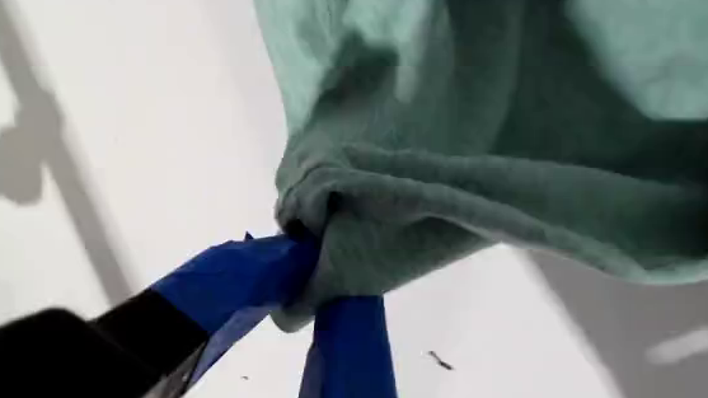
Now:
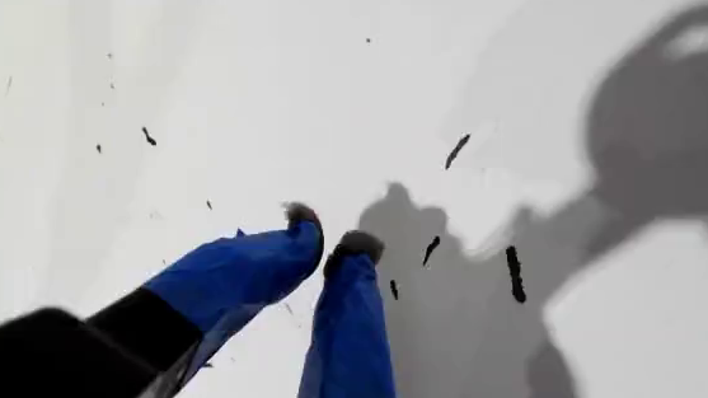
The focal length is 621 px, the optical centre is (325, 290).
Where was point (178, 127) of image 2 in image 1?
[483, 379]
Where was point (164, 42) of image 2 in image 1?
[448, 304]
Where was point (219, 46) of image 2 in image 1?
[519, 312]
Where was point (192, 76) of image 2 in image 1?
[490, 336]
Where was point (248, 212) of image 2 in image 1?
out of view
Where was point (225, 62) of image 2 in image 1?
[530, 327]
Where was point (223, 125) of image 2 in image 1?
[538, 380]
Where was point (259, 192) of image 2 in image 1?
out of view
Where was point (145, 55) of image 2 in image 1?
[427, 314]
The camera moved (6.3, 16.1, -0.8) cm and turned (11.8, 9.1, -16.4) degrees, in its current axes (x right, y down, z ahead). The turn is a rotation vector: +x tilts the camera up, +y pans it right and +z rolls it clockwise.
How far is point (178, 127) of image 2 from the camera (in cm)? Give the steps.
Match in image 1: (483, 379)
Lens distortion: small
Corrected for the turn = (483, 379) rotated by (-11.8, -9.1, 16.4) degrees = (337, 539)
Shift in y = 539 − 127 = 412 px
Pixels from centre = 539 − 290 = 249 px
Depth = (focal length × move down − pixels from centre × move ahead) ÷ shift = (621 × 16.1 − 249 × (-0.8)) ÷ 412 = (9998.1 − (-199.2)) ÷ 412 = 10197.3 ÷ 412 = 24.8 cm
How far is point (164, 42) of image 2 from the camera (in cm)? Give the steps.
Match in image 1: (448, 304)
Lens distortion: small
Corrected for the turn = (448, 304) rotated by (-11.8, -9.1, 16.4) degrees = (324, 452)
Shift in y = 452 − 42 = 410 px
Pixels from centre = 452 − 290 = 162 px
Depth = (focal length × move down − pixels from centre × move ahead) ÷ shift = (621 × 16.1 − 162 × (-0.8)) ÷ 410 = (9998.1 − (-129.6)) ÷ 410 = 10127.7 ÷ 410 = 24.7 cm
